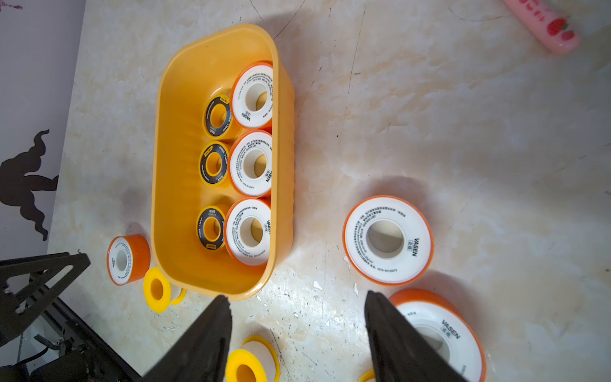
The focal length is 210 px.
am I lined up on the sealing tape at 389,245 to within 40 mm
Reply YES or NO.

NO

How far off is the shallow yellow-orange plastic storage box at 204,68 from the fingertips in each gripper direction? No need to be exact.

left: 119 mm; up: 90 mm; forward: 234 mm

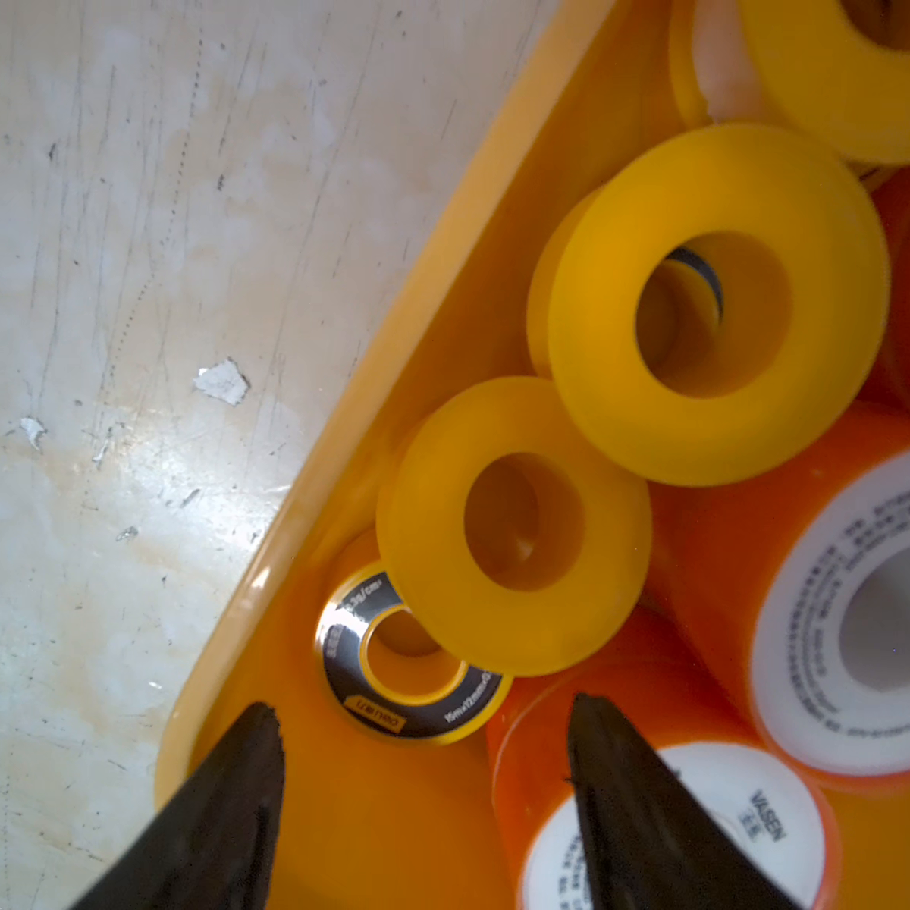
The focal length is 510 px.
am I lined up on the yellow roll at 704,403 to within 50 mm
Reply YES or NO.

NO

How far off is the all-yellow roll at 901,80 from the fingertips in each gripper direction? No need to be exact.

right: 79 mm; up: 100 mm; forward: 39 mm

